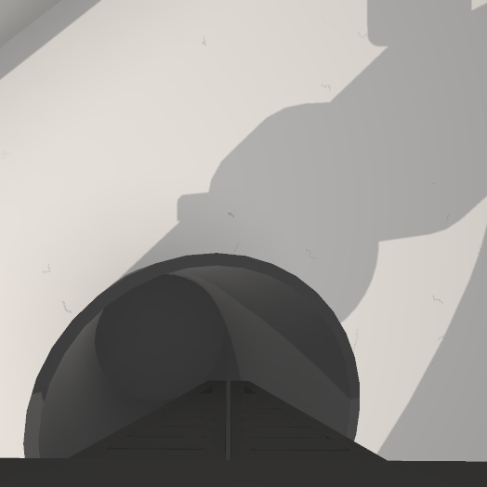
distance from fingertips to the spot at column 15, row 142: 119 mm
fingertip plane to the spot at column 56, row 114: 64 mm
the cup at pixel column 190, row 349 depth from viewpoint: 188 mm
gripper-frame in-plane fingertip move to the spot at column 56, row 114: left by 65 mm, up by 78 mm
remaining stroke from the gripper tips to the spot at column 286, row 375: 29 mm
